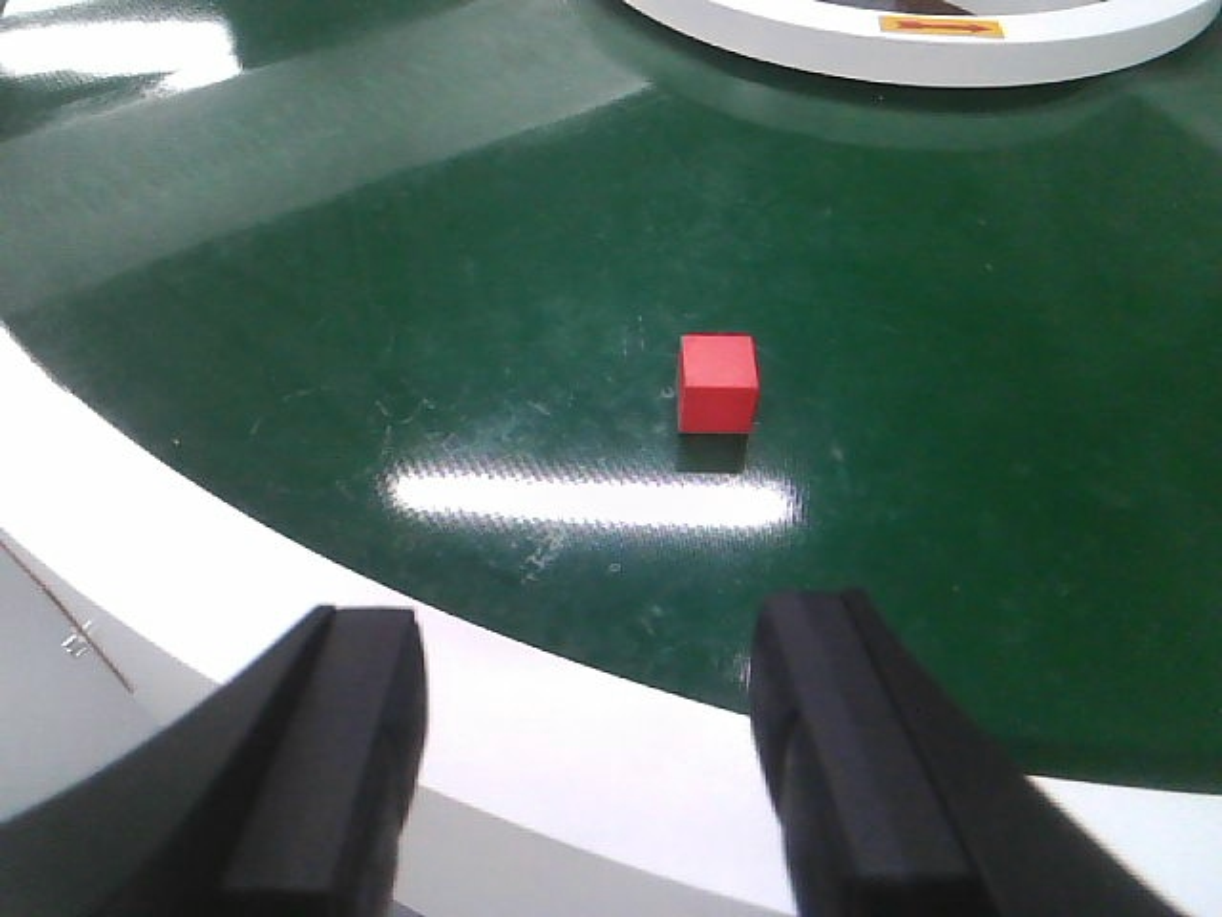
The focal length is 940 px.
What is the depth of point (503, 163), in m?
0.610
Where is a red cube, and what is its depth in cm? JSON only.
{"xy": [718, 371], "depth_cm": 44.0}
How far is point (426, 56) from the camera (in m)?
0.700
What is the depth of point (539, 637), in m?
0.387
